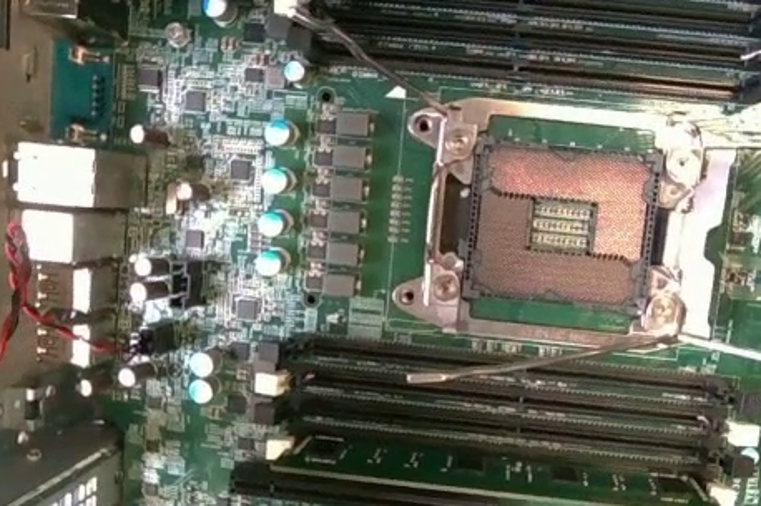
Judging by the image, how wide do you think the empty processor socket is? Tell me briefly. Best guess: 0.060 m.
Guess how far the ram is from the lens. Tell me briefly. Roughly 0.213 m.
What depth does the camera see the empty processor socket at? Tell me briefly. Roughly 0.212 m from the viewpoint.
